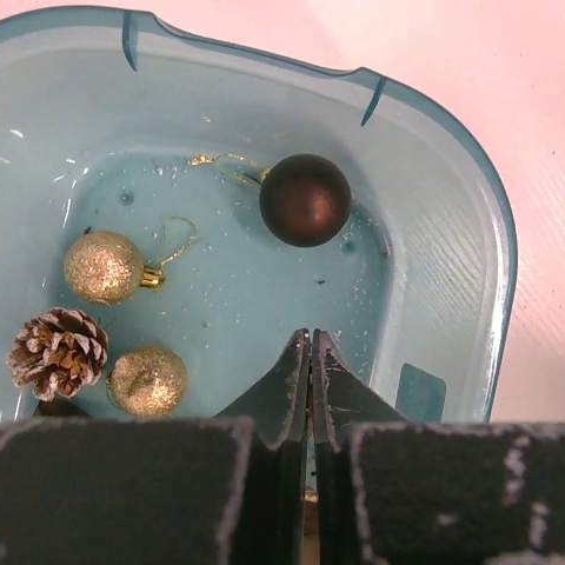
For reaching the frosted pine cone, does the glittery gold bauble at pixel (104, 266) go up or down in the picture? down
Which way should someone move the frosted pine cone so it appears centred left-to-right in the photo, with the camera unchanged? right
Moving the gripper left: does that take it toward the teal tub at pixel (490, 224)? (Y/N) N
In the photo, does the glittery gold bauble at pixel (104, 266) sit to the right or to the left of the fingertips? left
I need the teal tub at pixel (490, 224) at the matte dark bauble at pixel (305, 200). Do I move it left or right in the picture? left
